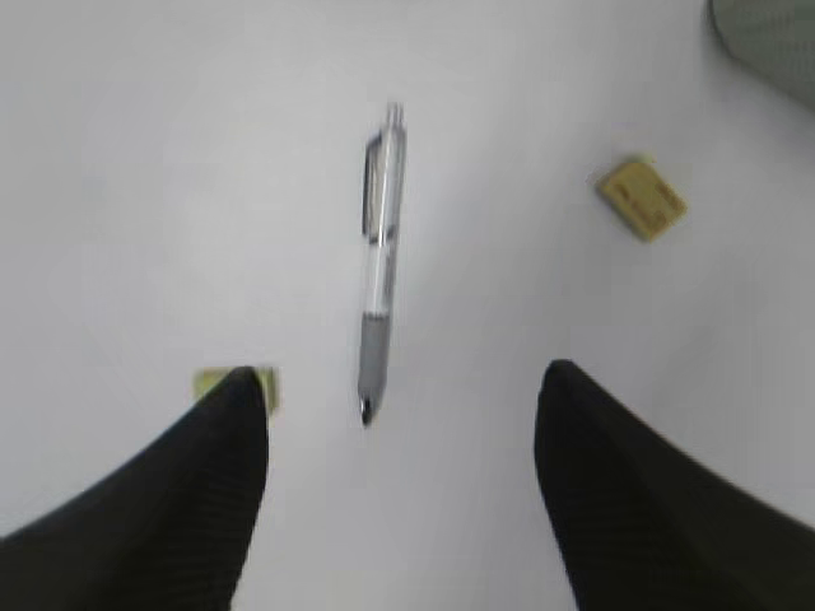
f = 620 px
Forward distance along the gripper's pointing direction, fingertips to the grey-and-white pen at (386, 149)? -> 155 mm
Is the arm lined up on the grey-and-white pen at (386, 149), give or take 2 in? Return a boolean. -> true
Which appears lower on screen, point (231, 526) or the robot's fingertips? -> point (231, 526)
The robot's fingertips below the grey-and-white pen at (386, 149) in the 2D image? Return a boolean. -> true
